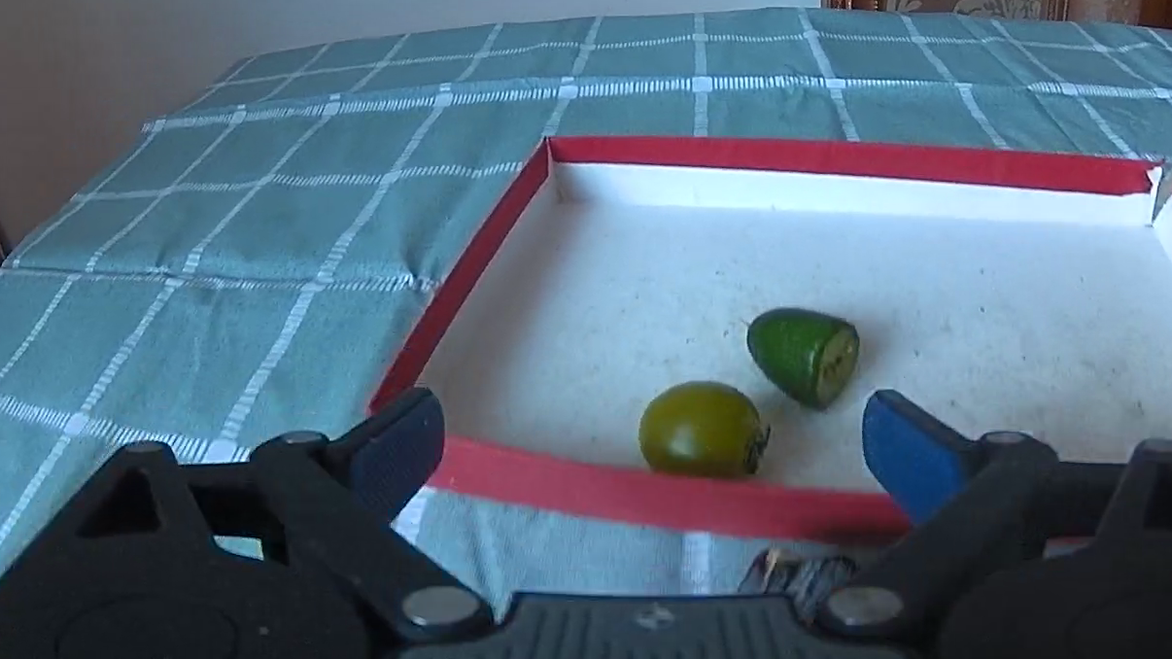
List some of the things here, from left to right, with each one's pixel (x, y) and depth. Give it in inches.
green round fruit: [701, 428]; 7.5 in
green vegetable: [811, 356]; 8.8 in

